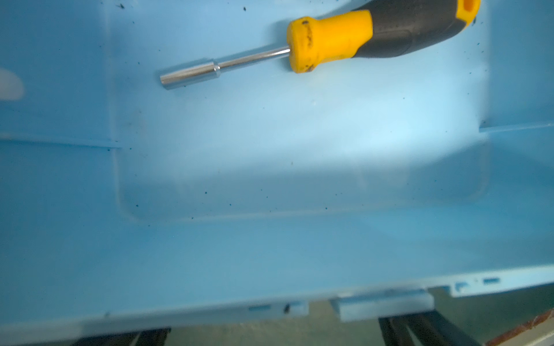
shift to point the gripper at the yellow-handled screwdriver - Right: 6 centimetres and up: 10 centimetres.
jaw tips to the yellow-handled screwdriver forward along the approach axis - 6 centimetres.
